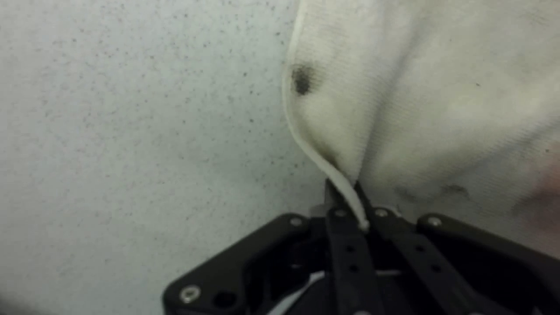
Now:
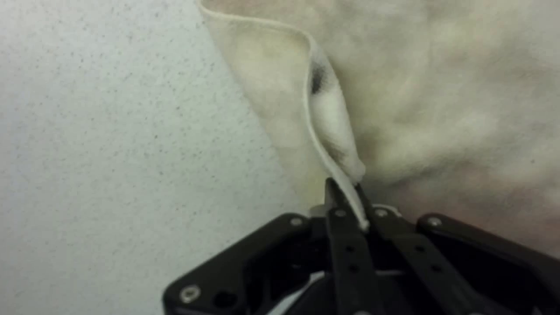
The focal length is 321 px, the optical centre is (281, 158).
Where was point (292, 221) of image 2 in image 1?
on the gripper
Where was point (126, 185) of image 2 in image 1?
[203, 141]
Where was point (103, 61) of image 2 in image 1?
out of view
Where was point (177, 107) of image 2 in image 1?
[278, 35]
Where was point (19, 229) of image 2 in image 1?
[57, 204]
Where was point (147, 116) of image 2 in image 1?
[233, 49]
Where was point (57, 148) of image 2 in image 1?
[103, 101]
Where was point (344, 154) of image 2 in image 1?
moved
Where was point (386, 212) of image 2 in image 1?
on the gripper
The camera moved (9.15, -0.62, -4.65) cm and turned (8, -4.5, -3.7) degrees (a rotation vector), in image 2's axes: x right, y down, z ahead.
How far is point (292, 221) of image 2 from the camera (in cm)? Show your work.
In image 1: it moves with the camera, so can't triangulate
Depth ≈ 11.8 cm
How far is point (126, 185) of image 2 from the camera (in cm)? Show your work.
In image 1: (203, 141)
Lens distortion: small
Corrected for the turn = (203, 141) rotated by (-8, 4.5, 3.7) degrees = (229, 182)
Parallax in x = 229 - 126 = 103 px
Pixels from centre = 229 - 281 = -52 px
Depth = (focal length × move right - pixels from centre × move ahead) / parallax = (321 × 9.15 - (-52) × (-4.65)) / 103 = (2937.15 - 241.8) / 103 = 2695.35 / 103 = 26.2 cm
